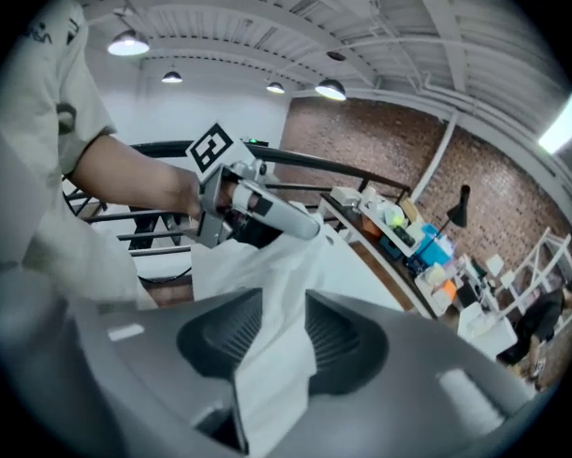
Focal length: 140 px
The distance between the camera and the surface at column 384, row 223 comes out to 70.3 cm.
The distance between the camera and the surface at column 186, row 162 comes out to 395.9 cm.
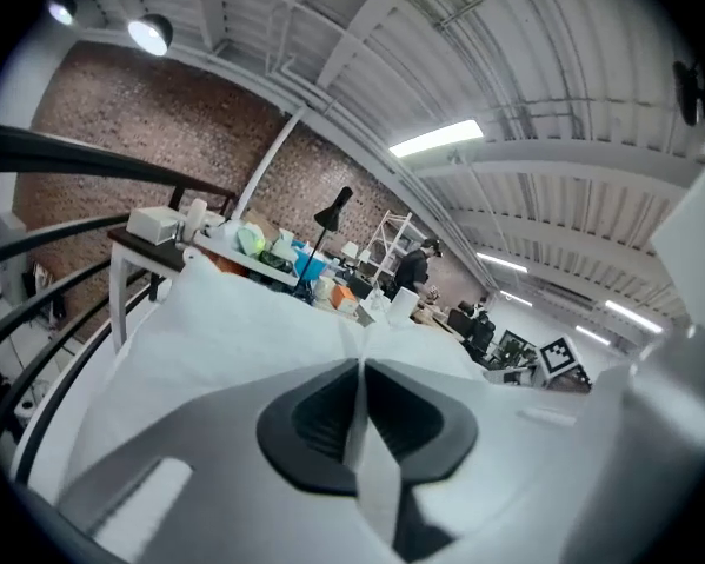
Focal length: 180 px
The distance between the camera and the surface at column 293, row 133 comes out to 203.6 cm.
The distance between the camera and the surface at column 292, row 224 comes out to 254.6 cm.
